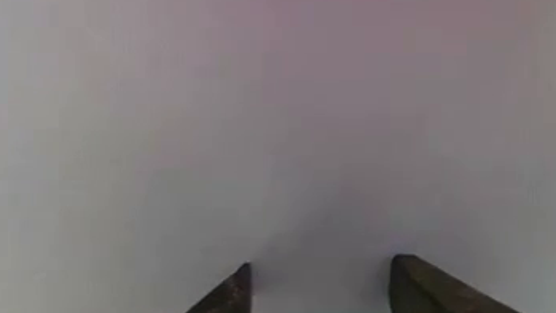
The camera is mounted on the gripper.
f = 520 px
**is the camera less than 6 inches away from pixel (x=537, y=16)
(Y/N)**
Y

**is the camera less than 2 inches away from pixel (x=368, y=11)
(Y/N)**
N

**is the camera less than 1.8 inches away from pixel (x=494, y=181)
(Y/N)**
N

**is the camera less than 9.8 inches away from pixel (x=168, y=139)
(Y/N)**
Y

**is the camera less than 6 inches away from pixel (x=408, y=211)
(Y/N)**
Y

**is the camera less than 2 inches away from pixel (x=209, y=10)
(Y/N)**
N

